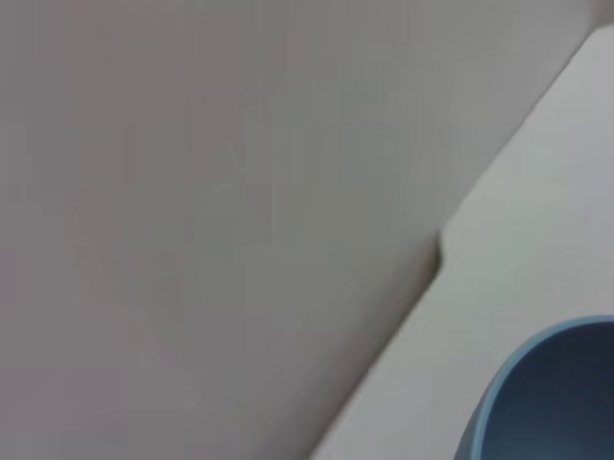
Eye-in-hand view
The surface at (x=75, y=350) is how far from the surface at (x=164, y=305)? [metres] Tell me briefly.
roughly 0.048 meters
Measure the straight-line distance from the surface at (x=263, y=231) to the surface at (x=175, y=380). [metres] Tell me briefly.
Close to 0.096 meters.
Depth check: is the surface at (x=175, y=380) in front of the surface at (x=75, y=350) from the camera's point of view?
Nope.
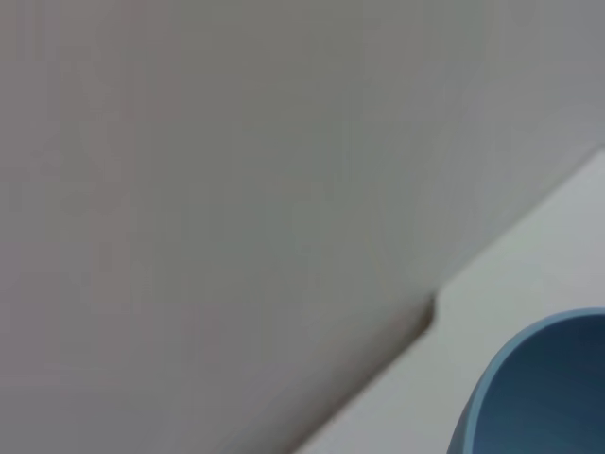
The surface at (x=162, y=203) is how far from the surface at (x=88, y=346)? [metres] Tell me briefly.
roughly 0.076 meters
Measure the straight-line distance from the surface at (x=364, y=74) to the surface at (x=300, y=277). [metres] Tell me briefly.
Close to 0.133 meters.
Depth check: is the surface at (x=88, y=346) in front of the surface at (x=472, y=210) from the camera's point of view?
Yep.
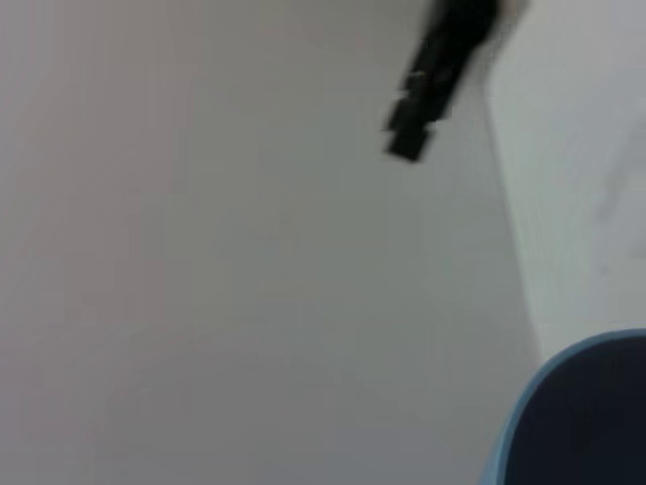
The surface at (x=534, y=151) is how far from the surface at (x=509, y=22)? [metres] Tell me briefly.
roughly 0.191 meters
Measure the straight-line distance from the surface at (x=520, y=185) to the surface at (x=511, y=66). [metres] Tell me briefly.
Close to 0.152 meters.
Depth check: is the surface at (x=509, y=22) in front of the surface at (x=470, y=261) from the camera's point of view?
Nope.
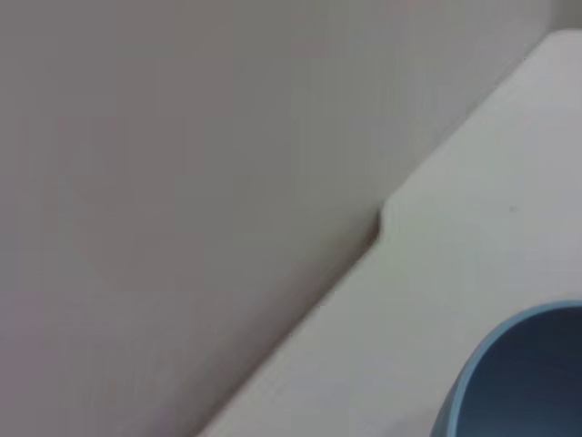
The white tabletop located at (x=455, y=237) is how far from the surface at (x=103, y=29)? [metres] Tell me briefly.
roughly 0.294 meters
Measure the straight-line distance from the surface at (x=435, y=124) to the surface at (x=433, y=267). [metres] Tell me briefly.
Close to 0.173 meters.
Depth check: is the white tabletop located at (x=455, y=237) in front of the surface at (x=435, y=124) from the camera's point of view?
Yep.
